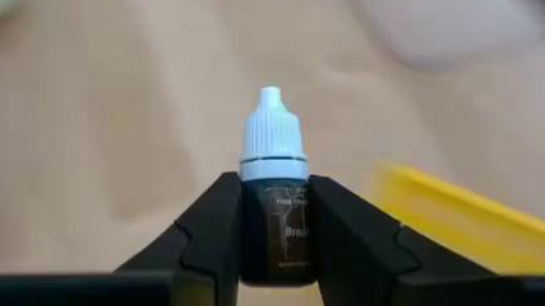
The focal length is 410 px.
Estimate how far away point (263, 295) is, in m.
0.198
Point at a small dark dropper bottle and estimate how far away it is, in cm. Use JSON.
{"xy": [276, 255], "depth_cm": 8.8}
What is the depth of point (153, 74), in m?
0.248
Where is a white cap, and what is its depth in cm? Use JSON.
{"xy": [273, 159], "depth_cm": 9.9}
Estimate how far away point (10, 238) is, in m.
0.199
